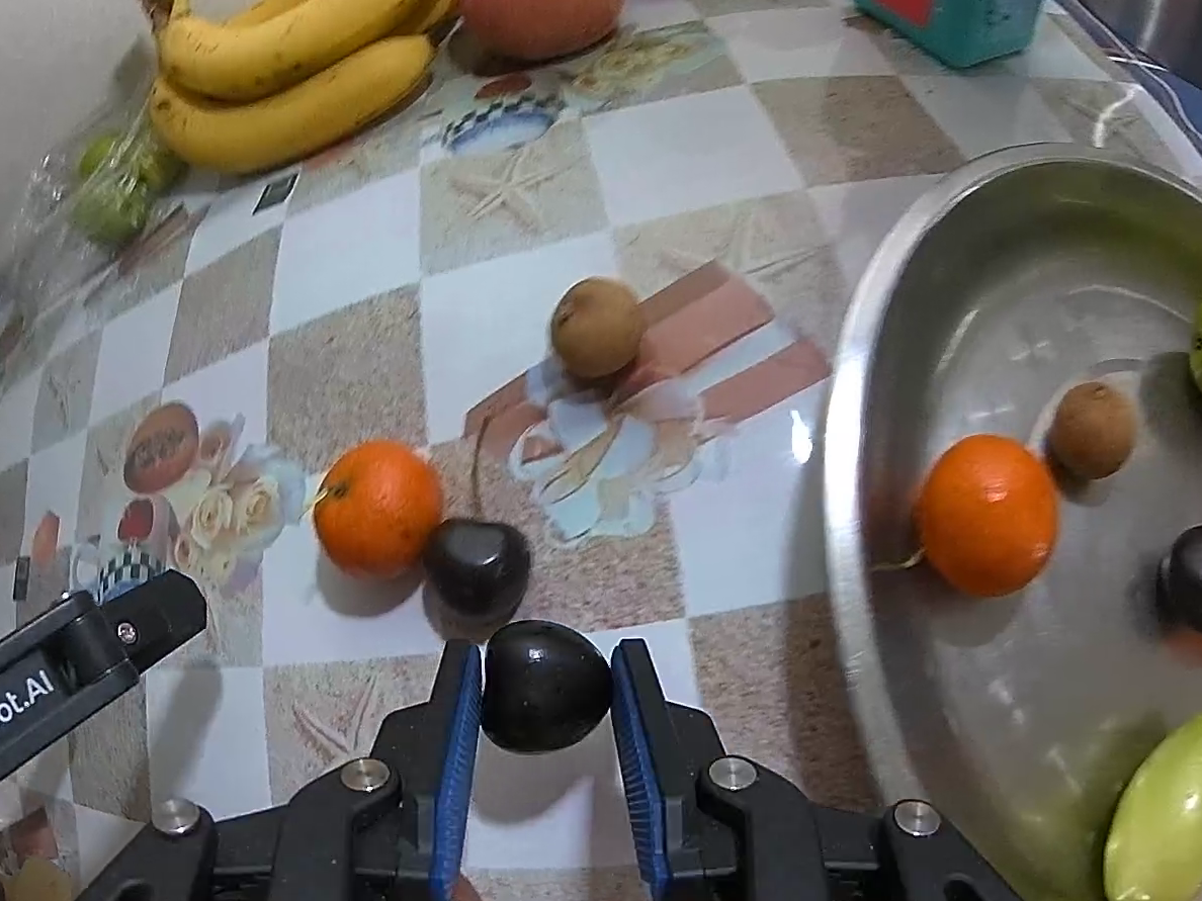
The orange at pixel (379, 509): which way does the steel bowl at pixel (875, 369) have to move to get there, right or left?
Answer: left
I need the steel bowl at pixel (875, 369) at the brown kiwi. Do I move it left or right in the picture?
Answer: left
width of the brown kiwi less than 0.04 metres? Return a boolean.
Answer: true
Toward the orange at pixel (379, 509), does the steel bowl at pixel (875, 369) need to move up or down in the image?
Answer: down
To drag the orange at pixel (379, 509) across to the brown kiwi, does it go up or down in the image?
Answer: up
